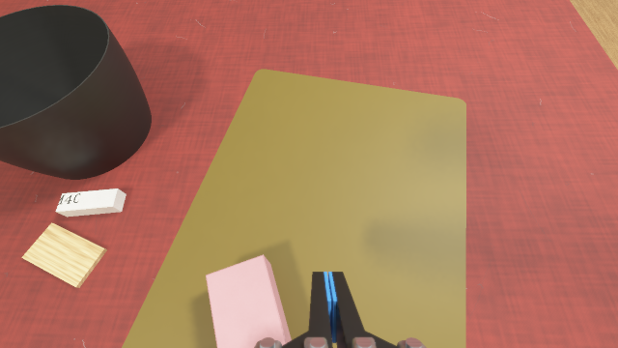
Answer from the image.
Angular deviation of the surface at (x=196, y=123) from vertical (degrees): 90
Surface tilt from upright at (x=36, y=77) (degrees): 11
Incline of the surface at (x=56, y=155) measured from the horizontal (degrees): 82
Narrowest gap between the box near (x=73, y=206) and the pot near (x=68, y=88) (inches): 0.7
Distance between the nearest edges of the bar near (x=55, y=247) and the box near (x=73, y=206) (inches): 0.4
